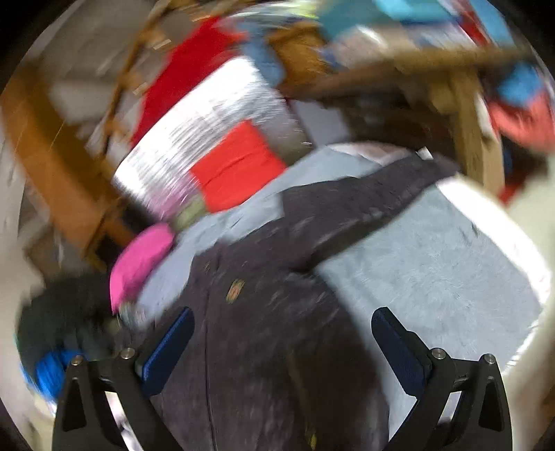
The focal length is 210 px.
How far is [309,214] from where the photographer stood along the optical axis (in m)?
0.336

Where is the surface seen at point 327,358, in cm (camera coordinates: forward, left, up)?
(23.4, -5.7, -14.1)

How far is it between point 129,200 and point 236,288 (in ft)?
3.333

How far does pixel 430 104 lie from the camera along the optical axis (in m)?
0.292

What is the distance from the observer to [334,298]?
282 mm

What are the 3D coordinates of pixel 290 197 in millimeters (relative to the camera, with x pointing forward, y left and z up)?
(402, -17, 90)

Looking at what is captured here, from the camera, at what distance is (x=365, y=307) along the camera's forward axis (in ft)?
0.862

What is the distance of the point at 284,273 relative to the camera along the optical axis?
35.8 cm

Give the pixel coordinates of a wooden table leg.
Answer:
(475, 121)

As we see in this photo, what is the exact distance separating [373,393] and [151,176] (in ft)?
4.044

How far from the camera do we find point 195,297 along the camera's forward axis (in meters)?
0.525

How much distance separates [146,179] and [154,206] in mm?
166

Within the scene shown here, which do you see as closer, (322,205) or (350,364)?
(350,364)

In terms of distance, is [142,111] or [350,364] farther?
[142,111]

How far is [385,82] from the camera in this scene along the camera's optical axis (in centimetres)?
28.3

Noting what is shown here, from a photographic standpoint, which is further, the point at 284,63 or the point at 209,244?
the point at 209,244

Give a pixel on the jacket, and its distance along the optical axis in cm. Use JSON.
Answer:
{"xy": [271, 333], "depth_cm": 30.9}

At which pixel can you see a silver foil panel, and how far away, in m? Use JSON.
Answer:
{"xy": [194, 138], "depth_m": 0.898}

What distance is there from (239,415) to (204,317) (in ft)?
0.832

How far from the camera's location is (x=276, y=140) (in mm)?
968
